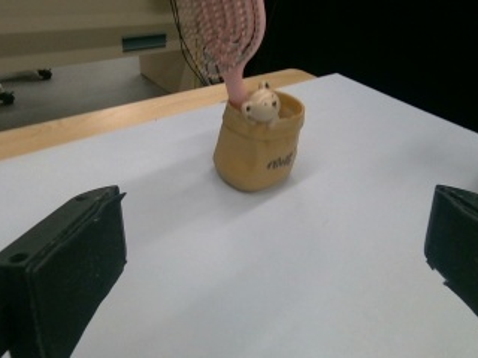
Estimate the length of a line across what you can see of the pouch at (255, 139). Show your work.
Physical size ≈ 7.5 cm
Edges: (220, 132), (296, 149)
Size in pixels = sqrt((296 - 220)^2 + (149 - 132)^2) = 78 px
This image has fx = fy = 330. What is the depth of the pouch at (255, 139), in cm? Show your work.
Distance = focal length * physical size / size in pixels = 330 * 7.5 / 78 = 31.7 cm
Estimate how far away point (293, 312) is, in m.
0.23
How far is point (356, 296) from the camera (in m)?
0.24
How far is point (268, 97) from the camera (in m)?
0.26
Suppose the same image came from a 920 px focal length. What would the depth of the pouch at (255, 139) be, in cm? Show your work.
Distance = focal length * physical size / size in pixels = 920 * 7.5 / 78 = 88.5 cm
